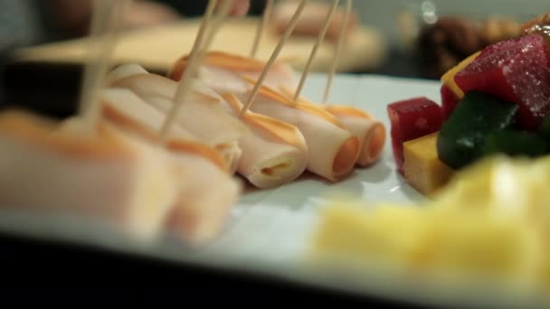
The ham roll at pixel 259,141 lies at a distance from the wooden cutting board at pixel 225,40 of about 45.6 cm.
Of point 33,92 and the yellow cheese cube at pixel 424,165, the one with the larger depth is point 33,92.
The z-distance from the camera to the ham roll at pixel 259,141 is 37.8 cm.
